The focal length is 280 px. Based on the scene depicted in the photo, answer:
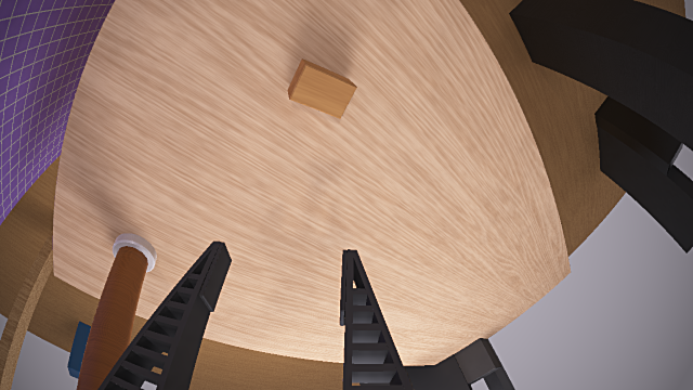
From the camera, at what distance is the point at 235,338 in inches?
25.98

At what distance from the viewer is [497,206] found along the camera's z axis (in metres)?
0.580

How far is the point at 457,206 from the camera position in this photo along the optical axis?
0.541m

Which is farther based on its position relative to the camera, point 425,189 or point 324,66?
point 425,189

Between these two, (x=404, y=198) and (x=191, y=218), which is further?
(x=404, y=198)

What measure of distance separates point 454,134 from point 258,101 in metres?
0.309

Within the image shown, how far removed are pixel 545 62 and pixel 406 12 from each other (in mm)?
1392

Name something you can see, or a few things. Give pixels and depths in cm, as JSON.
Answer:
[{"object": "block", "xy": [321, 89], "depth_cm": 29.9}]

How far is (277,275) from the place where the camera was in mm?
535

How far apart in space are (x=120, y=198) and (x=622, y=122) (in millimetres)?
2822

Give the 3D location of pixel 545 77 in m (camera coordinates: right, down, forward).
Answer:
(1.244, -0.735, 1.336)

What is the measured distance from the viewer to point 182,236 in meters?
0.423

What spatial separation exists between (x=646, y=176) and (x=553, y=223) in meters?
1.949

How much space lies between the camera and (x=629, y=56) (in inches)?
21.65

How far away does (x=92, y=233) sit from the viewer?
1.197ft

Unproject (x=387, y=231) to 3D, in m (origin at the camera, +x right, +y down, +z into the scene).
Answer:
(0.078, 0.070, 0.531)

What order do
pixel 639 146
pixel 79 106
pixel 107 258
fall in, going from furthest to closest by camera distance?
pixel 639 146, pixel 107 258, pixel 79 106

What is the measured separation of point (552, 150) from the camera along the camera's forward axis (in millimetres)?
1736
